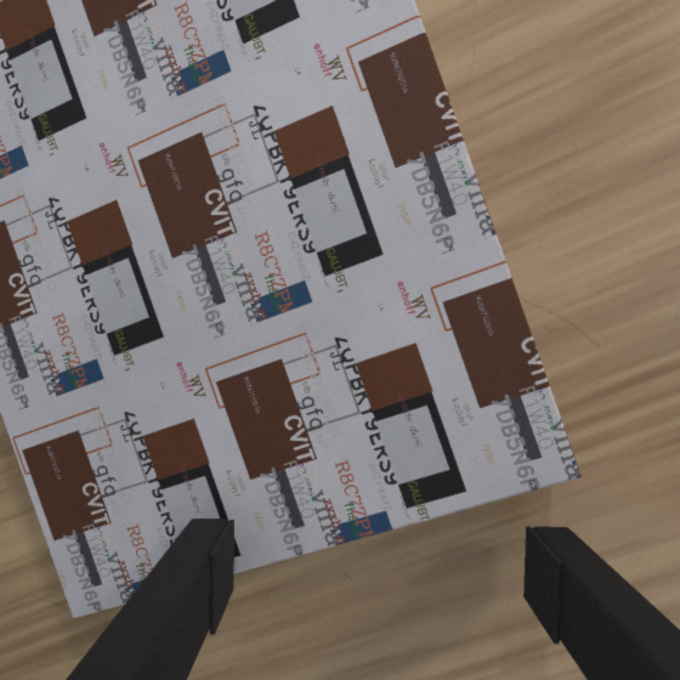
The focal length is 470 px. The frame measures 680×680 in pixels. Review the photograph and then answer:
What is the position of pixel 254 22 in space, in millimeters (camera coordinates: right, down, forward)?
(-22, -81, 119)

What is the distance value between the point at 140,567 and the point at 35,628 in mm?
73

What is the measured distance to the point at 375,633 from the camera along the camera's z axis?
0.148 m

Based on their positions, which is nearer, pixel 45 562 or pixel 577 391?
pixel 577 391

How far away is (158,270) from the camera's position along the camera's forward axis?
12.7 centimetres

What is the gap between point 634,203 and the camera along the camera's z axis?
0.130 m

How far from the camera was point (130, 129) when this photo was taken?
0.412ft

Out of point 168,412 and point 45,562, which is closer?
point 168,412

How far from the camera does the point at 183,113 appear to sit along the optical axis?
123 mm

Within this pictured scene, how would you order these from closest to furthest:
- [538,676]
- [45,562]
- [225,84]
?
[225,84] → [538,676] → [45,562]

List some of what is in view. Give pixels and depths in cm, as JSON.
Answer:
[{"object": "box", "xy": [249, 285], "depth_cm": 12.3}]

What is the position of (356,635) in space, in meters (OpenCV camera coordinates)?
(0.005, 0.094, 0.149)

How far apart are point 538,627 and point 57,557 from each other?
0.143 metres

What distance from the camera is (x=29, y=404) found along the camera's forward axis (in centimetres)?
13.5

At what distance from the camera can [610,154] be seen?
13.1 centimetres

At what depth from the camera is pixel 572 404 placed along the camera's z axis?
0.136 m

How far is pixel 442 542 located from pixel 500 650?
0.037 metres
